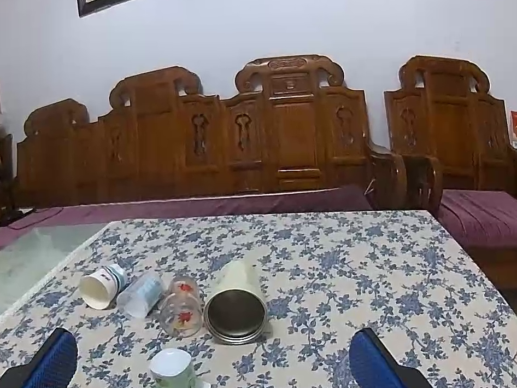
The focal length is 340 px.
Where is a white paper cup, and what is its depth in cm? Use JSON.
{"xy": [98, 288], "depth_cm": 59.3}
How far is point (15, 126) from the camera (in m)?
1.974
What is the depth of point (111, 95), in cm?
169.9
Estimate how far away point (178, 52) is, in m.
1.551
